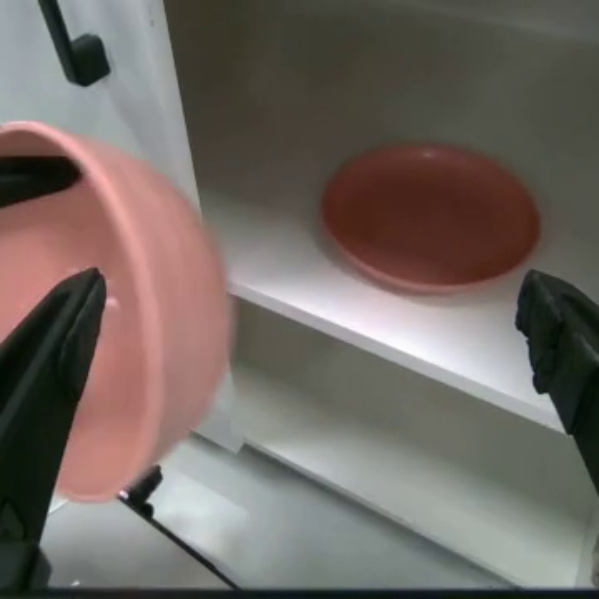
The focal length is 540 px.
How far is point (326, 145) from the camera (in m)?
0.487
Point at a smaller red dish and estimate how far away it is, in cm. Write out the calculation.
Pixel: (430, 210)
Edge pixels: (323, 218), (538, 218)
Size in pixels = 538 - 323 = 215 px
True size ~ 16.2 cm
Distance from the camera = focal length * true size / size in pixels = 540 * 16.2 / 215 = 40.7 cm
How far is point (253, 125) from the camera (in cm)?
51.1
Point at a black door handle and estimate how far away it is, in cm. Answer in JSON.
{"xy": [82, 52], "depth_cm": 26.3}
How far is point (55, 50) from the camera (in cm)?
28.8
